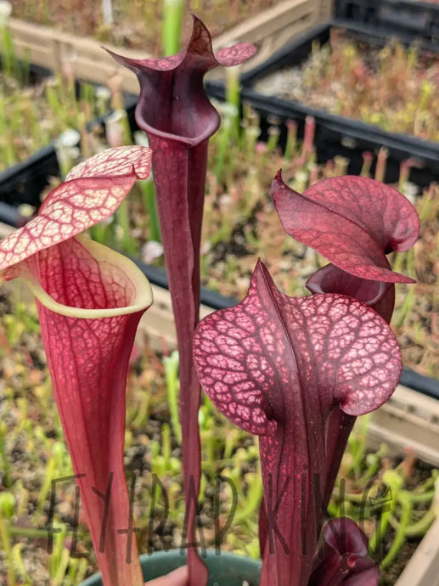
### Work out whether the pitcher mouth at (104, 312) or the plastic nursery pot at (213, 561) is the more distant one.
(A) the pitcher mouth
(B) the plastic nursery pot
B

### Is the point at (180, 125) in excess of 34 centimetres from the lens?
(A) No
(B) Yes
B

### Checking: how far is the point at (413, 440) from my camera right now?
(A) 48.6 centimetres
(B) 106.6 centimetres
(C) 32.8 centimetres
(D) 71.9 centimetres
D

### What depth does the camera see the point at (363, 185) at?
(A) 42.8 centimetres
(B) 22.4 centimetres
A

